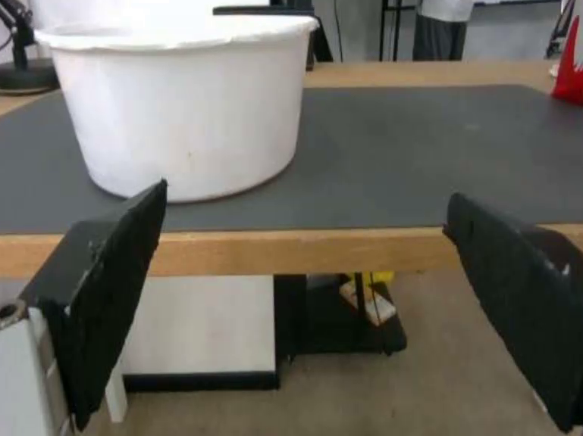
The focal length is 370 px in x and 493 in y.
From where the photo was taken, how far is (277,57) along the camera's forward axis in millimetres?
269

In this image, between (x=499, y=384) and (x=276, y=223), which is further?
(x=499, y=384)

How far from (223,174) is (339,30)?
2890mm

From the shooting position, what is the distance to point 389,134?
1.406 feet

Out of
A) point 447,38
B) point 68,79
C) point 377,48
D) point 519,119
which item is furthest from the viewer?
point 377,48

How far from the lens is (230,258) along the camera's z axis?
0.270 meters

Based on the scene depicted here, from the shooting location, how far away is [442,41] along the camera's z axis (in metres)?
2.209

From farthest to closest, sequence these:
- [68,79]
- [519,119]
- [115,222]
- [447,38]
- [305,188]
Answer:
[447,38] > [519,119] > [305,188] > [68,79] > [115,222]

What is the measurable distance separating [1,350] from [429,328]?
1511 millimetres

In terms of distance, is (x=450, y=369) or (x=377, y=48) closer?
(x=450, y=369)

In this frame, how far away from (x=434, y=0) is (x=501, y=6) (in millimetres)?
1221

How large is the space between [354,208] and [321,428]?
956 mm

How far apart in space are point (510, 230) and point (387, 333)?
130.0cm

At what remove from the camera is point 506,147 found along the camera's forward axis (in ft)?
1.301

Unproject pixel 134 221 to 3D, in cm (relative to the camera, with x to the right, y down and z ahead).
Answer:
(-4.7, 0.1, 10.8)

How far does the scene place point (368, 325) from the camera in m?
1.362

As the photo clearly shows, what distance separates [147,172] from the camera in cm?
27.3

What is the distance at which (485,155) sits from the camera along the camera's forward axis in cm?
37.7

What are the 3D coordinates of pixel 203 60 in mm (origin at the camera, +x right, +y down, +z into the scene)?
(-58, -78, 238)

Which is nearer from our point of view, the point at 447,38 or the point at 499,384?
the point at 499,384

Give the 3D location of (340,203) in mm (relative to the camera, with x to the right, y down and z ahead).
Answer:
(39, -9, 298)

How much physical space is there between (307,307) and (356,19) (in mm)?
2125

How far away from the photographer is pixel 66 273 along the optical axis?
0.281 ft
